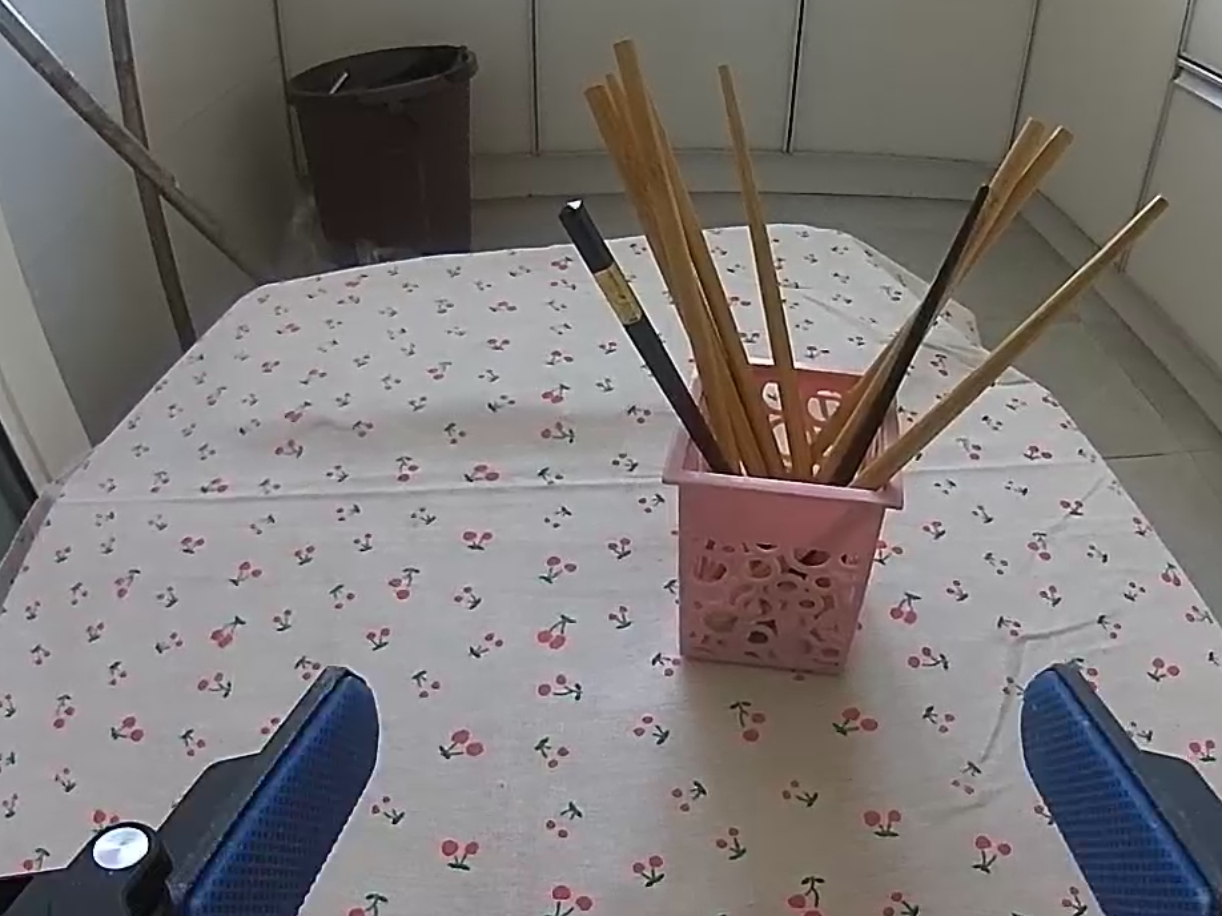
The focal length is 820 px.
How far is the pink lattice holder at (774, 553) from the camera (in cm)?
29.6
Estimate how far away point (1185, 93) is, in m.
0.840
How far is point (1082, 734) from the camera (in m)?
0.088
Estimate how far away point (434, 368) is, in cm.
46.5
